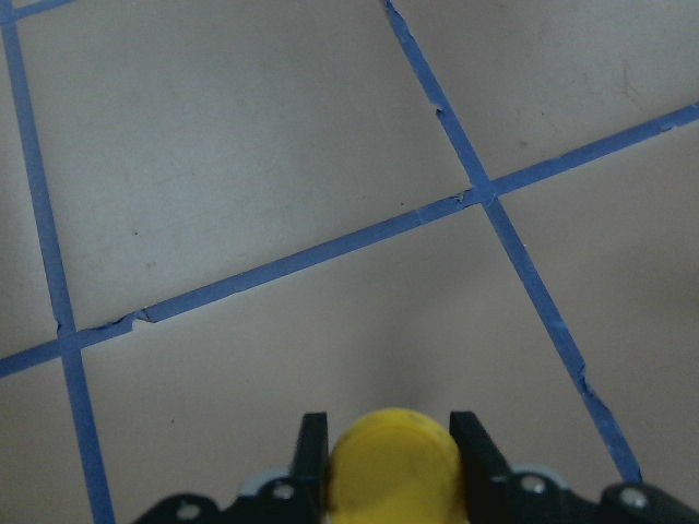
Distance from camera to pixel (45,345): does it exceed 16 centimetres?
Yes.
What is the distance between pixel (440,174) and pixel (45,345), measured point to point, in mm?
A string stretched from pixel (440,174) to pixel (45,345) would measure 236 millimetres.
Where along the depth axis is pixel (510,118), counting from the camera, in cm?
Pixel (510,118) sits 29.9 centimetres from the camera.
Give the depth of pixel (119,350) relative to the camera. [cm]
From the lens, pixel (119,350) is about 26.9 centimetres away.
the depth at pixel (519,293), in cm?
From the lens, pixel (519,293) is about 26.6 centimetres away.
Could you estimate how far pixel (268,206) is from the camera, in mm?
Relative to the camera, pixel (268,206) sits at a depth of 290 millimetres.
